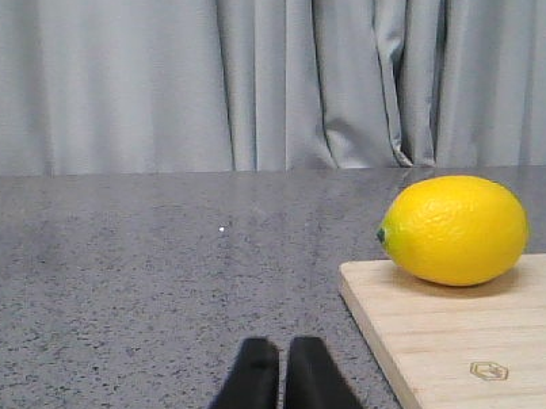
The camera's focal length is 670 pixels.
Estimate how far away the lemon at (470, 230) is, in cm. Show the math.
Actual size ≈ 8.5 cm
Edges: (380, 230), (529, 230)
Size in the image = 529 − 380 = 149 px
Depth = focal length × actual size ÷ size in the image = 670 × 8.5 ÷ 149 = 38.2 cm
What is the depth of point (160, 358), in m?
0.355
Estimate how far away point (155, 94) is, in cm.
71.5
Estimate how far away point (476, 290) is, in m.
0.393
